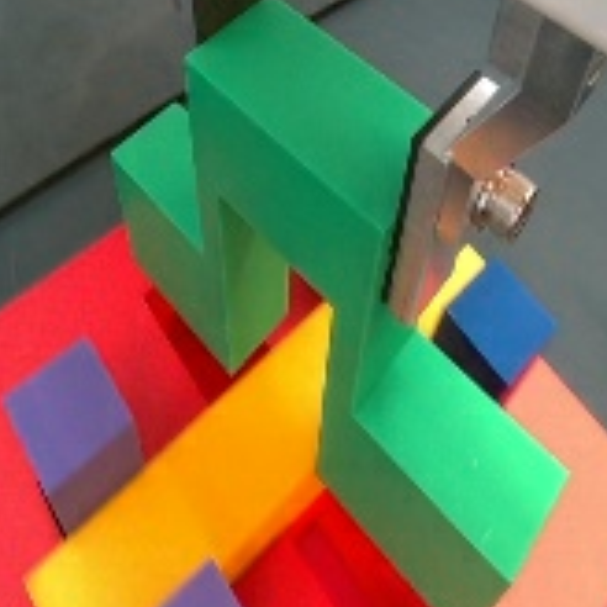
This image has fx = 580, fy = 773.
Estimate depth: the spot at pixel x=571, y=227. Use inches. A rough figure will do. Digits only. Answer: 15
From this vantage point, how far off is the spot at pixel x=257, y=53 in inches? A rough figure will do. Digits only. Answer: 6
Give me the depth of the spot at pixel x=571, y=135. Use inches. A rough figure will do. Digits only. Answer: 17
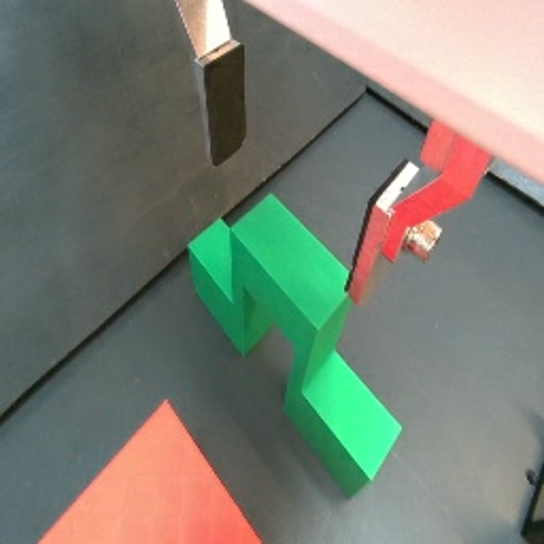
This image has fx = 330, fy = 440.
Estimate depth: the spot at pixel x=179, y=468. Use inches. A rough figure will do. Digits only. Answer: 6
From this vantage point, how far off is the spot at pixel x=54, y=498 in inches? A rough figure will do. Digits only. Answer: 8
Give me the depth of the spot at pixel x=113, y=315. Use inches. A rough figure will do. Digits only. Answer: 10
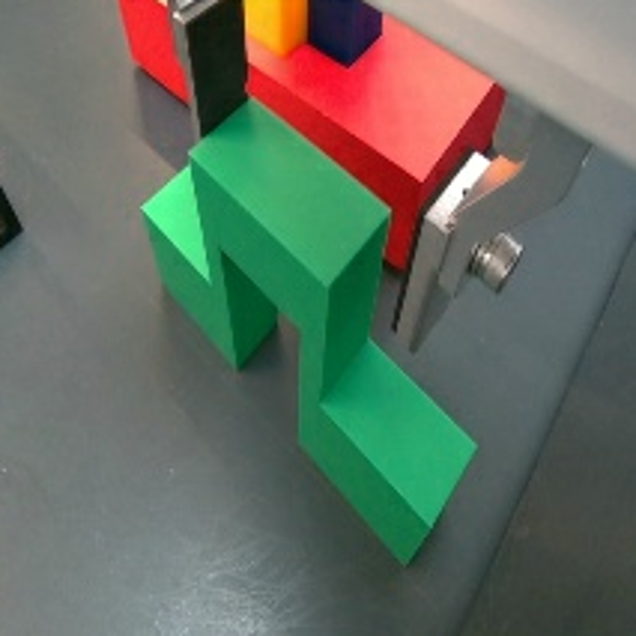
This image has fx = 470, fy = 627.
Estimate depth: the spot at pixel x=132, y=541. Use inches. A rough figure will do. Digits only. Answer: 8
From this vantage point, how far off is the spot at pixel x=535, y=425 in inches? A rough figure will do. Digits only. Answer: 9
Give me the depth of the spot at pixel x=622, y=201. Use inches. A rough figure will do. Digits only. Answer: 11
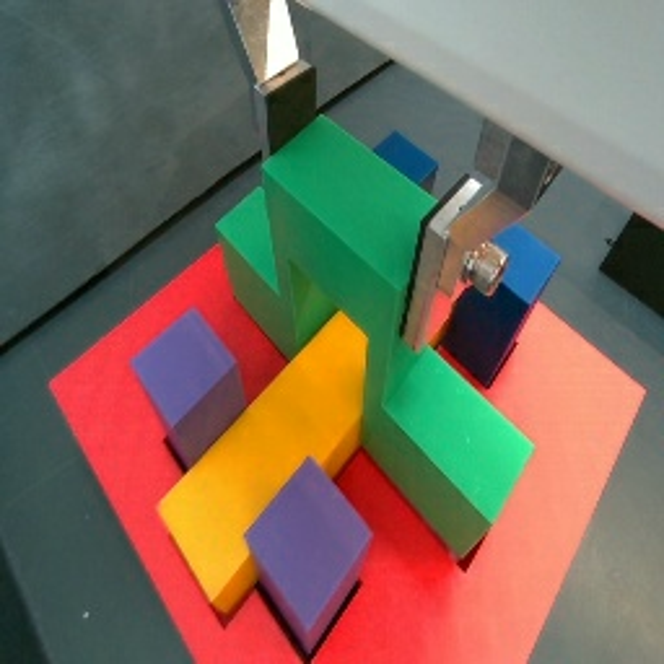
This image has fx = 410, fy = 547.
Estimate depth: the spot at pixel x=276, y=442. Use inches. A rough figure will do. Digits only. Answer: 7
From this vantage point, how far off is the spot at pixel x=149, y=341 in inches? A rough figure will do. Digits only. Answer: 9
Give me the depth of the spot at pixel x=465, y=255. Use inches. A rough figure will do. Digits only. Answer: 4
